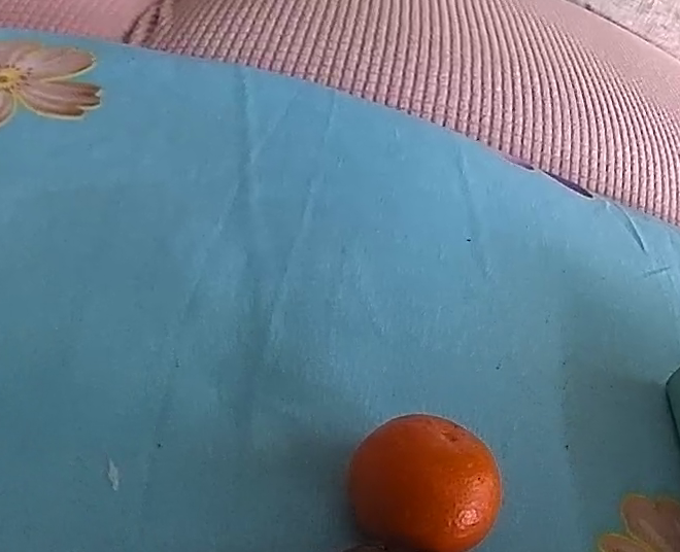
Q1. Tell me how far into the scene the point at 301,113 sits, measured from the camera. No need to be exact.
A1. ~10 in

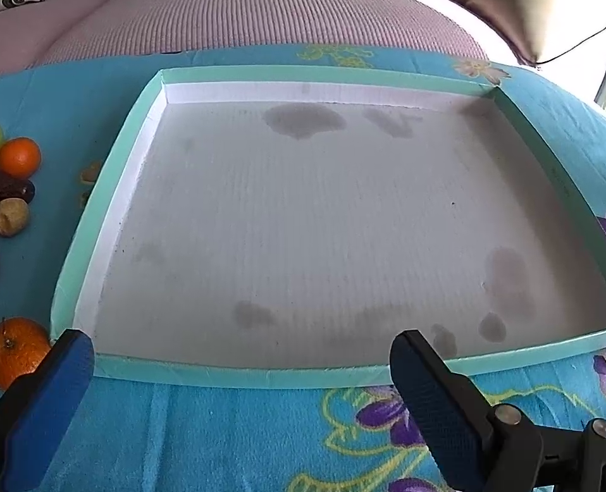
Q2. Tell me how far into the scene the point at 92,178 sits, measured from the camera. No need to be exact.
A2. ~9 in

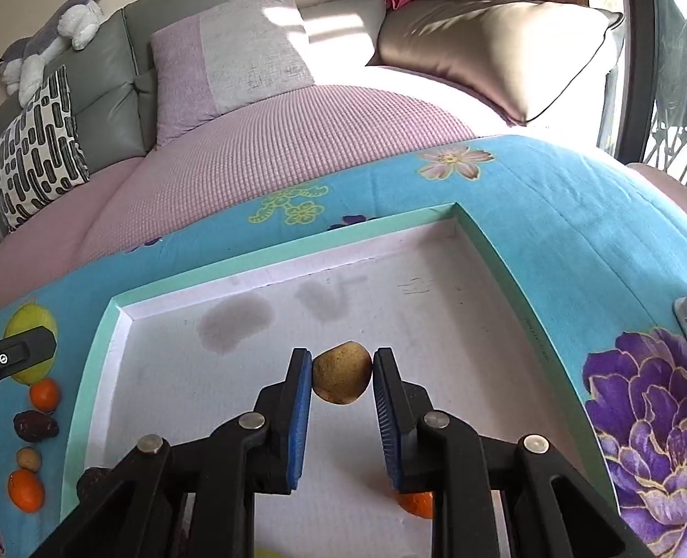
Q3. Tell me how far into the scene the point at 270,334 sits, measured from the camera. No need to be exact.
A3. ~8 in

